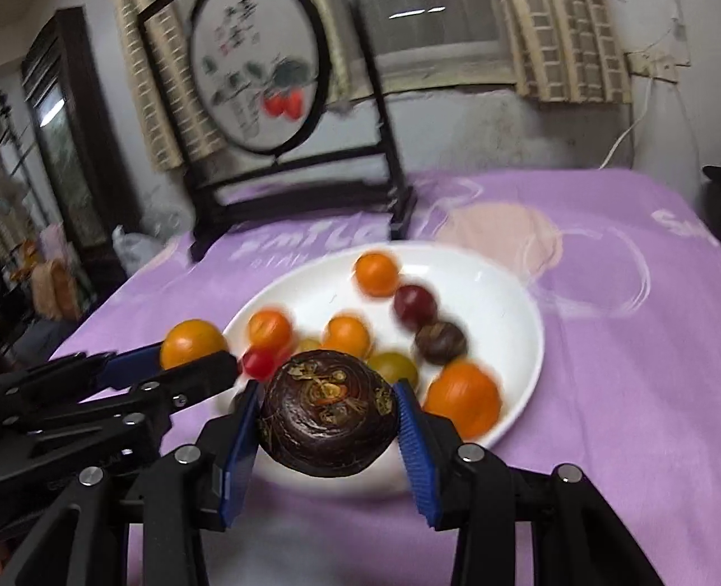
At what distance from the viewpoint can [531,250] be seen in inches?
12.76

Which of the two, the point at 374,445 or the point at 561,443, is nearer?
the point at 374,445

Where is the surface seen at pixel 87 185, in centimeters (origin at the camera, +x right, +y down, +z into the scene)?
(-122.2, -50.3, 114.1)

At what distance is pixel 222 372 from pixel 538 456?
0.18m

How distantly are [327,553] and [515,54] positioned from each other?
98.0 centimetres

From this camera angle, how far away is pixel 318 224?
1.628ft

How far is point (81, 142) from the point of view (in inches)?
39.81

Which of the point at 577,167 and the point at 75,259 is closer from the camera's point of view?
the point at 577,167

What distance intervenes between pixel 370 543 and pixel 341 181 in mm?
437

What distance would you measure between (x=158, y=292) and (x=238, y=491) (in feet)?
1.50

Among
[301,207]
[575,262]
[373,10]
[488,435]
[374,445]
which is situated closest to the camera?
[374,445]

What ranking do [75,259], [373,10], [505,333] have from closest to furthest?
[505,333], [373,10], [75,259]

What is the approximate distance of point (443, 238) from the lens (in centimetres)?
39.0

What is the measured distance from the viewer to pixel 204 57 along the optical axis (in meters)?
0.40

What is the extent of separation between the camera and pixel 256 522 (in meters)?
0.17

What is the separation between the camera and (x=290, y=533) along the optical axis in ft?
0.54

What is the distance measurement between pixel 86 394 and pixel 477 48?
3.642ft

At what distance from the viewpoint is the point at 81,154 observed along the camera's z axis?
3.428 feet

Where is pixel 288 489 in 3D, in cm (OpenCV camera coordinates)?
(-4.3, 12.4, 18.8)

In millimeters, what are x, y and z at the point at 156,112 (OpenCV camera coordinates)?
(-652, -599, 868)

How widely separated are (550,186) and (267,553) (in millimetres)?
516

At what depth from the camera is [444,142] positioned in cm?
95.5
